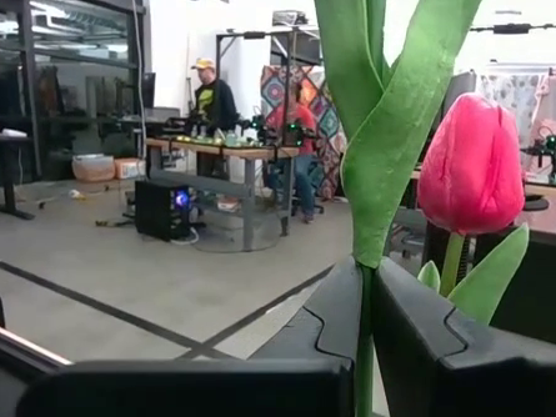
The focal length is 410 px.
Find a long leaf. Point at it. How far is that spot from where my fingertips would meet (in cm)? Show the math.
Where the fingertips would meet: pixel (373, 276), depth ~ 10.9 cm
Long leaf: pixel (387, 142), depth ~ 10.0 cm
Ahead = object depth - fingertip depth = 10.0 - 10.9 = -0.9 cm
Right of the fingertips ~ 0.3 cm
Down from the fingertips ~ -3.4 cm
Distance = sqrt(ahead**2 + right**2 + down**2) = sqrt((-0.9)**2 + 0.3**2 + (-3.4)**2) = 3.5 cm
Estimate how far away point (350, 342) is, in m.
0.06
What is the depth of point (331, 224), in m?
4.34
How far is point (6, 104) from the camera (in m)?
4.24
